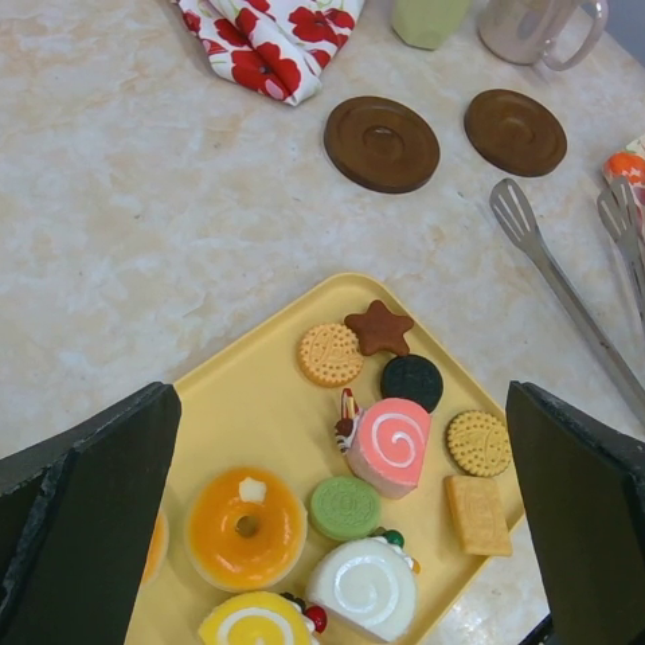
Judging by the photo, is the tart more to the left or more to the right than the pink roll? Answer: left
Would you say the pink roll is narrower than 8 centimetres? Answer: yes
